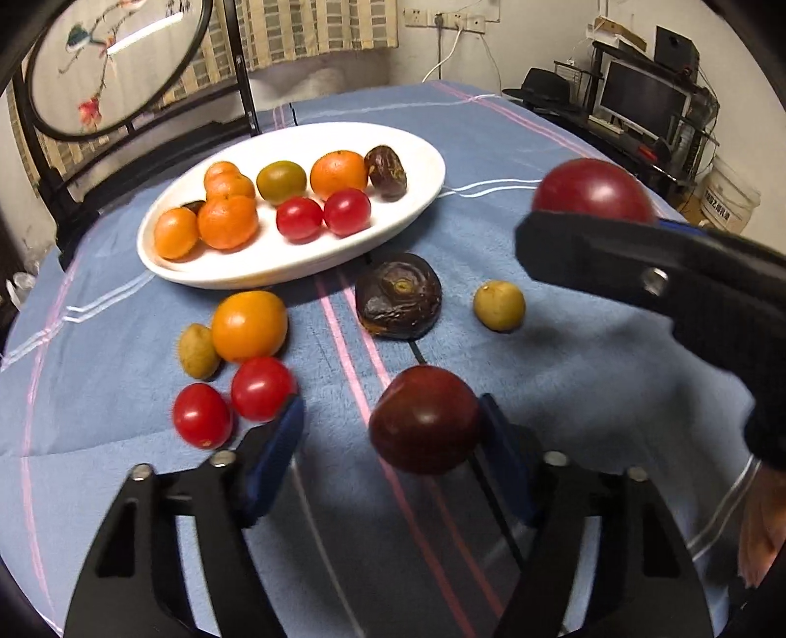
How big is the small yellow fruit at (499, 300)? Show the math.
Actual size ≈ 2.5 cm
Opposite edges: (496, 331), (502, 280)
Size in the image = √((502 - 496)² + (331 - 280)²) = 51 px
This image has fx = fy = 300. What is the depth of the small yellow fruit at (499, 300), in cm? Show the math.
Depth = focal length × actual size / size in the image = 300 × 2.5 / 51 = 14.7 cm
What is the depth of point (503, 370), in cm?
13.6
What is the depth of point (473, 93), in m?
0.448
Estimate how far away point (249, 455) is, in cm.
7.4
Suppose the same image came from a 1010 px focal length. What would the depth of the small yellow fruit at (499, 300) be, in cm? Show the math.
Depth = focal length × actual size / size in the image = 1010 × 2.5 / 51 = 49.5 cm
